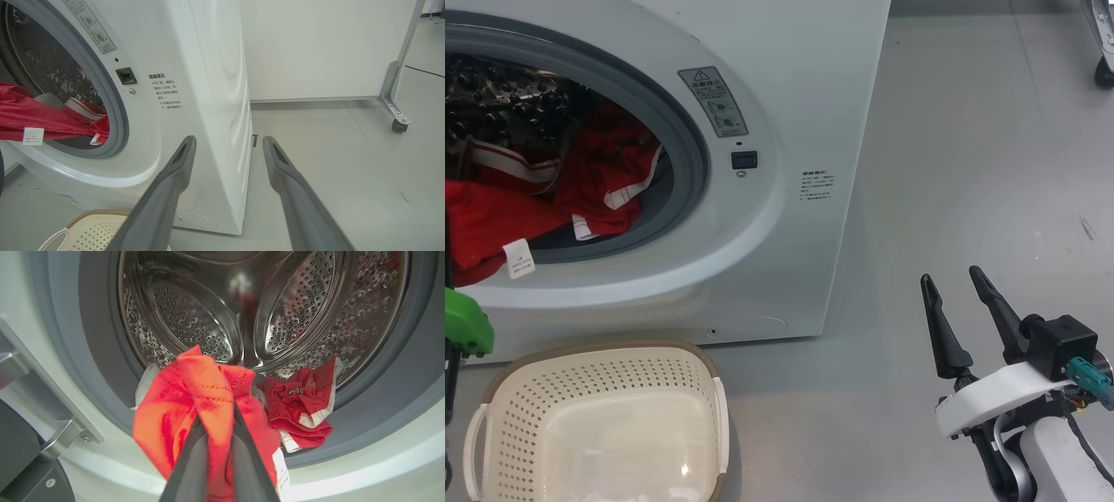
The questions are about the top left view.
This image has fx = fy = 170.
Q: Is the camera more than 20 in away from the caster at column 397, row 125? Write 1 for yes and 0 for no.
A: 1
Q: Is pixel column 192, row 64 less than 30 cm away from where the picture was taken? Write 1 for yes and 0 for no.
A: 1
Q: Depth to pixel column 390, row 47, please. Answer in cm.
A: approximately 61.3 cm
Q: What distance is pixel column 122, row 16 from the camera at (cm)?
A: approximately 16.1 cm
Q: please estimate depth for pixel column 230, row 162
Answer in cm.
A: approximately 34.7 cm
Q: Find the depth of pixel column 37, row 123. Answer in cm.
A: approximately 28.1 cm
